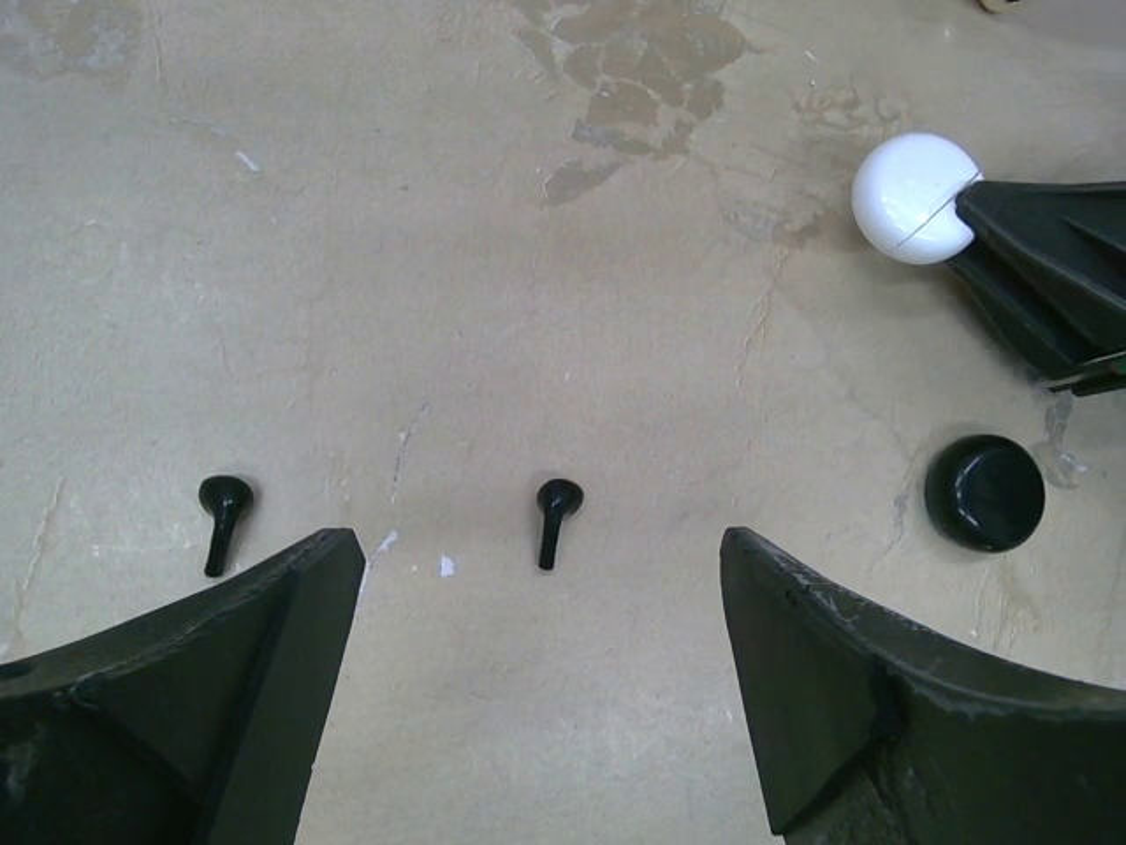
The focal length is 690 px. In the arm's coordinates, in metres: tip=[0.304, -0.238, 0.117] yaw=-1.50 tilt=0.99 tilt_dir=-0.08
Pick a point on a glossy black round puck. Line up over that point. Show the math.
Glossy black round puck: at (982, 479)
Spot straight below the gripper: (481, 536)
Offset right in the picture ≈ 0.199 m
Offset up in the picture ≈ 0.022 m
Picture right, in the arm's axes = (cos(yaw), sin(yaw)) = (cos(-1.50), sin(-1.50)) = (0.071, -0.997)
Picture up, in the arm's axes = (-sin(yaw), cos(yaw)) = (0.997, 0.071)
Move = offset right × picture right + offset up × picture up = 0.199 × (0.071, -0.997) + 0.022 × (0.997, 0.071) = (0.036, -0.197) m
New position = tip + move = (0.304, -0.238) + (0.036, -0.197) = (0.340, -0.435) m
Length of the move = √(0.036² + (-0.197)²) = 0.200 m
Lined up before the move (within 0.02 m)? 0.200 ≥ 0.02, so no
